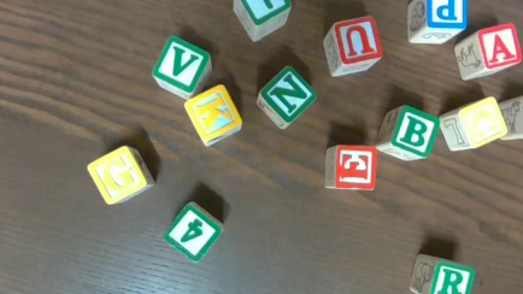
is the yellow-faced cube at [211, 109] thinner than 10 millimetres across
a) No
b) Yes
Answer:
a) No
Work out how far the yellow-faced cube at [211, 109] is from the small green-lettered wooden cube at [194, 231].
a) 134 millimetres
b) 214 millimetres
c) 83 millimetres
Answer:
c) 83 millimetres
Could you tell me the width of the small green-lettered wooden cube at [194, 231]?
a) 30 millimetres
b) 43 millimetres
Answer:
a) 30 millimetres
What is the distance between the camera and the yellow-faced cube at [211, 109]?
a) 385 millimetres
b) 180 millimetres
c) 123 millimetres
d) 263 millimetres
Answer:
d) 263 millimetres
